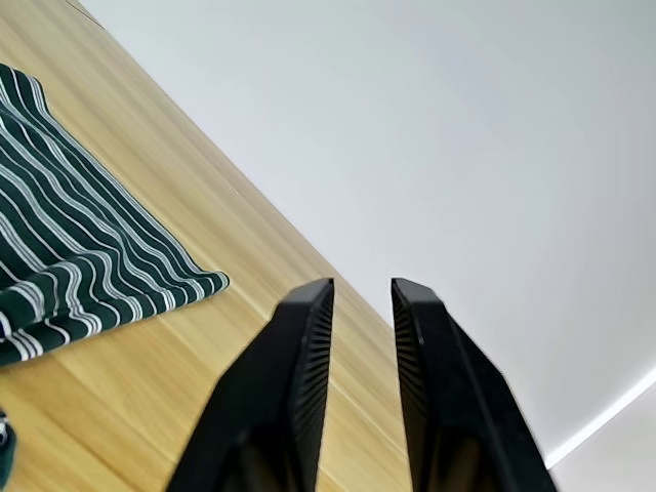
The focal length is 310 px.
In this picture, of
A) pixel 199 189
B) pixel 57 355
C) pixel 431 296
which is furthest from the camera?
pixel 199 189

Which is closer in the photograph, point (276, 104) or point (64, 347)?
point (64, 347)

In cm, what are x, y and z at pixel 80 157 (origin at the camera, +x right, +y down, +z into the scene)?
(-22.9, -9.7, 28.3)

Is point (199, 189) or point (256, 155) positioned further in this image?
point (256, 155)

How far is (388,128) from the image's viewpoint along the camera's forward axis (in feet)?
2.03

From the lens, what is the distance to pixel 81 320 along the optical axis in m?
0.17

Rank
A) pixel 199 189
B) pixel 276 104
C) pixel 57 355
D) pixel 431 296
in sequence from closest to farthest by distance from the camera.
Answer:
pixel 431 296 < pixel 57 355 < pixel 199 189 < pixel 276 104

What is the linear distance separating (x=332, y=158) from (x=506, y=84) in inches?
14.00

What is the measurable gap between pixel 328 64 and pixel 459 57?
0.25 m

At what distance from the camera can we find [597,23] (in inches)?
22.01

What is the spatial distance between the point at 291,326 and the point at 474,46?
711 millimetres

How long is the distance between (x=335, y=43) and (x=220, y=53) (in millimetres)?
220

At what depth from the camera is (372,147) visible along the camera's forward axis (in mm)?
630

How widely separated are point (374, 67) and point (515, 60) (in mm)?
261

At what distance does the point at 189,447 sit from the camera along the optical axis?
1.97 inches

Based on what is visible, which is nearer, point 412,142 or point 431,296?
point 431,296

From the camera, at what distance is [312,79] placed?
0.60 meters

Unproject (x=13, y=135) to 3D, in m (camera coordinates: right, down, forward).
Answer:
(-0.242, -0.097, 0.231)

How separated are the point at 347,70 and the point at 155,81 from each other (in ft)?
1.24

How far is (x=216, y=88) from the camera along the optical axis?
612 mm

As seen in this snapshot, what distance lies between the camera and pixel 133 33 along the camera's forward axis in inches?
23.10

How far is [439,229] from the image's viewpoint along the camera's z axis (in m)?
0.67

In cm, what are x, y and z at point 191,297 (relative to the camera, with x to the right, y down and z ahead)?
(-12.1, 2.9, 26.7)
